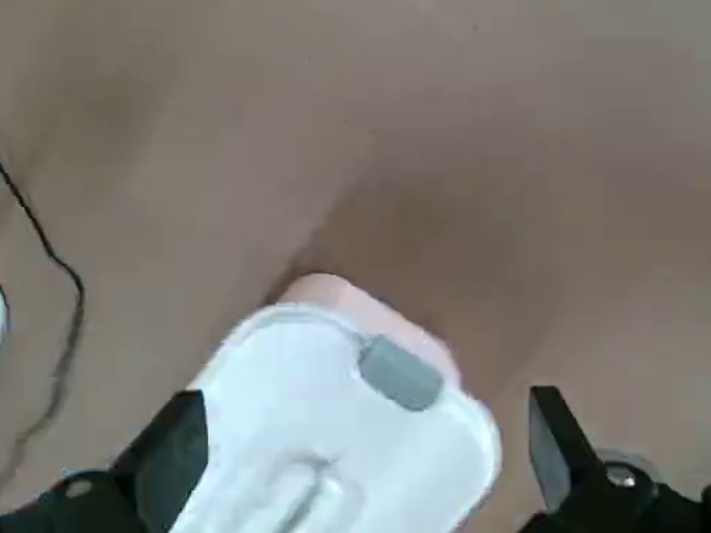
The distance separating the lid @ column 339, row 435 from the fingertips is 28.9 cm.
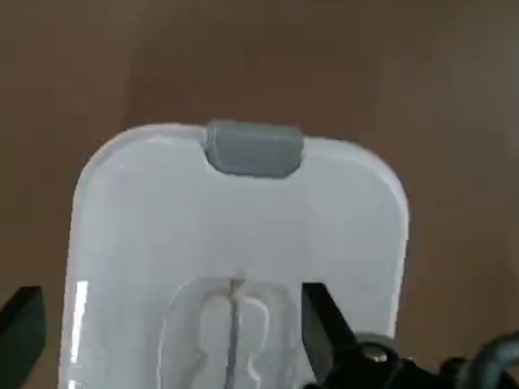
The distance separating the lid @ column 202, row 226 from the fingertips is 14.3 cm.
